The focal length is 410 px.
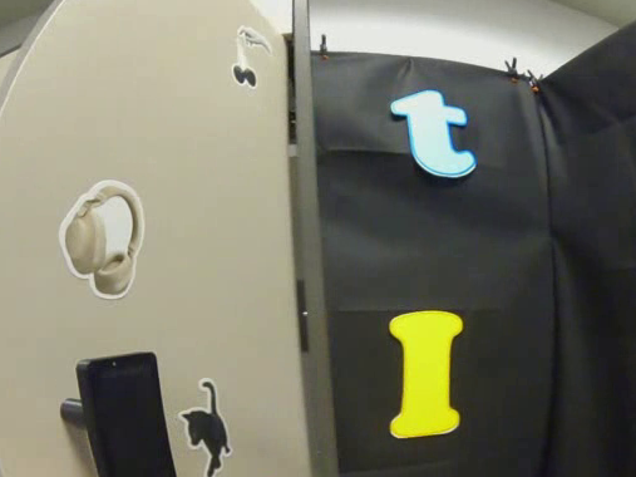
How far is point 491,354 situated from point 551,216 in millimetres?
392

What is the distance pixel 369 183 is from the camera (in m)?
0.785

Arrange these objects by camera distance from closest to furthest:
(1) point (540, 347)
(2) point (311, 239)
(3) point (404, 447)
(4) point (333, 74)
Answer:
(2) point (311, 239)
(3) point (404, 447)
(1) point (540, 347)
(4) point (333, 74)

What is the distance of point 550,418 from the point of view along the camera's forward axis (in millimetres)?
681

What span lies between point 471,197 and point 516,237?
5.43 inches

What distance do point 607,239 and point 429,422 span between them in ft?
1.789

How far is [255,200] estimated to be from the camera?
272mm

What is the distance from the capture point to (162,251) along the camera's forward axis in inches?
7.10

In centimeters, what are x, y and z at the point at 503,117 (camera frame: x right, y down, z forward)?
(44.9, -36.6, 88.9)

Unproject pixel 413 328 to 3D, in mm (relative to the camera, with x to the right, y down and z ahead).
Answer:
(176, 183, 702)

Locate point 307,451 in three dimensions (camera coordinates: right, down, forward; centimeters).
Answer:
(-1.0, 18.7, 27.3)

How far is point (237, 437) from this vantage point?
19.8 centimetres

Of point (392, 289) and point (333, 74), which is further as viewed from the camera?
point (333, 74)

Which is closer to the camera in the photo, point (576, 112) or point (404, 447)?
point (404, 447)

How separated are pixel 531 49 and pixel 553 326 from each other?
954 mm

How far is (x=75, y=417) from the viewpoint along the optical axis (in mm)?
106

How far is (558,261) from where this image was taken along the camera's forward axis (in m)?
0.766

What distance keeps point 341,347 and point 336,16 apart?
1036 millimetres

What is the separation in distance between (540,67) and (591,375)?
0.981m

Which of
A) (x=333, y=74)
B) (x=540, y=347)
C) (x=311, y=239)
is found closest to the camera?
(x=311, y=239)

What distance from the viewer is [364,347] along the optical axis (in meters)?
0.682

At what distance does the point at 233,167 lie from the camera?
0.254 meters

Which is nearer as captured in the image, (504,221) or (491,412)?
(491,412)
